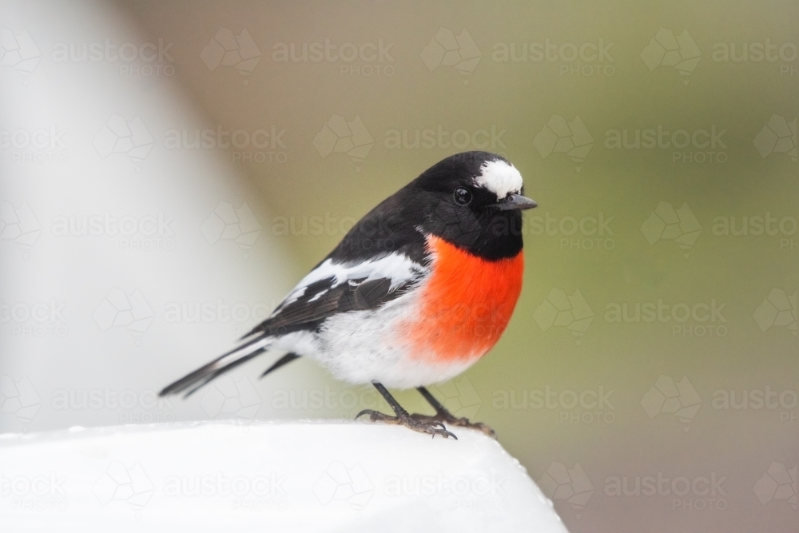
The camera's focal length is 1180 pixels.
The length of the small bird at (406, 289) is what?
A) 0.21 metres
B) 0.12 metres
B)
